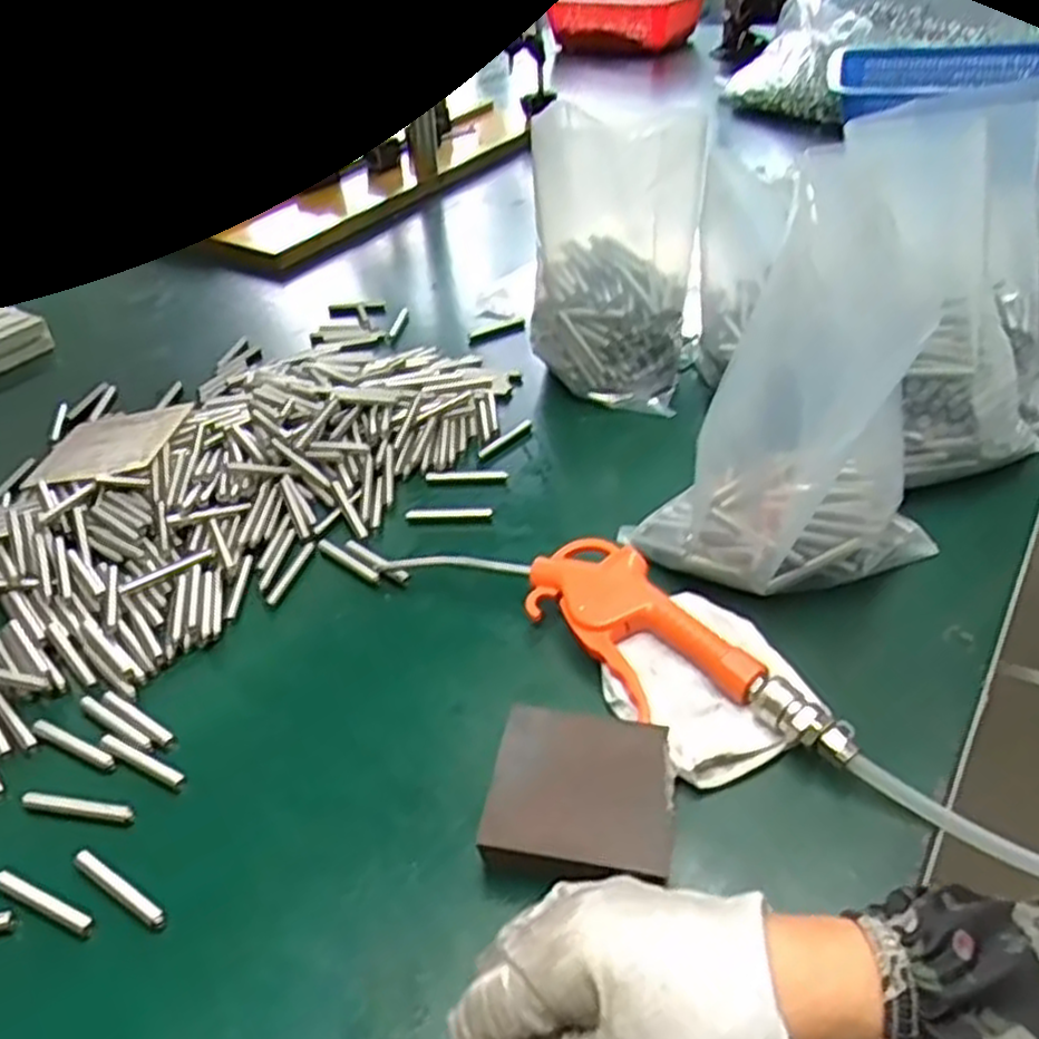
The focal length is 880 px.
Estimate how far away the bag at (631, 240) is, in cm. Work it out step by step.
Edge pixels: (620, 113), (611, 408)
Physical size ≈ 22.8 cm
Size in the image = sqrt((620 - 611)^2 + (408 - 113)^2) = 295 px
Depth = focal length * physical size / size in the image = 880 * 22.8 / 295 = 68.0 cm
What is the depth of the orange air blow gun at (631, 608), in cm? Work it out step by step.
Edge pixels: (389, 562), (858, 751)
Physical size ≈ 27.6 cm
Size in the image = sqrt((858 - 389)^2 + (751 - 562)^2) = 506 px
Depth = focal length * physical size / size in the image = 880 * 27.6 / 506 = 48.0 cm
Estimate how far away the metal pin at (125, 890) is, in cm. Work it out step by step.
Edge pixels: (75, 854), (164, 925)
Physical size ≈ 5.0 cm
Size in the image = sqrt((164 - 75)^2 + (925 - 854)^2) = 114 px
Depth = focal length * physical size / size in the image = 880 * 5.0 / 114 = 38.6 cm
